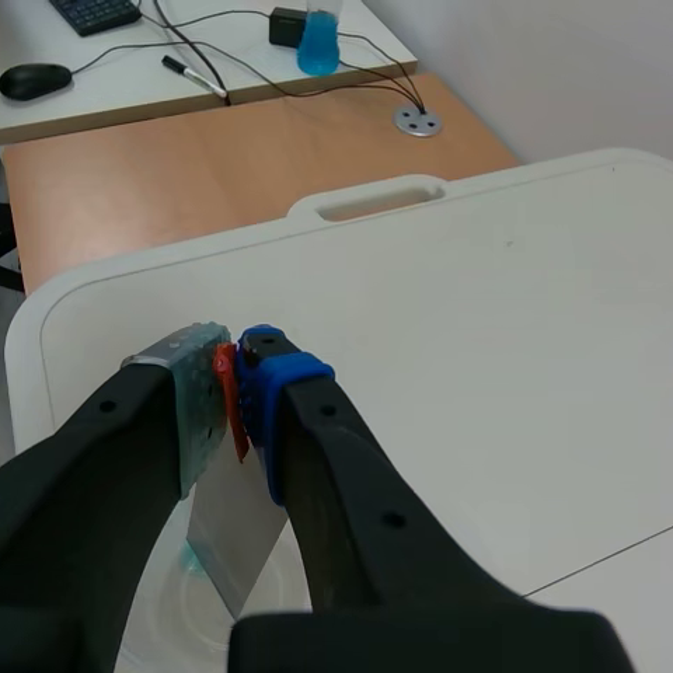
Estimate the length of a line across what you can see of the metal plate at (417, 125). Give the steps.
Physical span ≈ 7.1 cm
Opposite edges: (395, 114), (440, 129)
Apparent span = √((440 − 395)² + (129 − 114)²) = 47 px
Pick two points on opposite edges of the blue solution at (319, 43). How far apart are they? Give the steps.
Physical span ≈ 5.4 cm
Opposite edges: (302, 43), (337, 43)
Apparent span = 337 − 302 = 35 px
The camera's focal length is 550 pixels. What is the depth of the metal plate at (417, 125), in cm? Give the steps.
Depth = focal length × physical span / apparent span = 550 × 7.1 / 47 = 83.1 cm
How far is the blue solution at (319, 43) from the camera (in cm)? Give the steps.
Depth = focal length × physical span / apparent span = 550 × 5.4 / 35 = 84.9 cm
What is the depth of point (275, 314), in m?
0.340
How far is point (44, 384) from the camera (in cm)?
29.8
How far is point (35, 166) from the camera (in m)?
0.713
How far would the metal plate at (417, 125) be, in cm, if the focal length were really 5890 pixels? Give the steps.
Depth = focal length × physical span / apparent span = 5890 × 7.1 / 47 = 889.8 cm
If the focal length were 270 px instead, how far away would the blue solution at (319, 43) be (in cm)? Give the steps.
Depth = focal length × physical span / apparent span = 270 × 5.4 / 35 = 41.7 cm
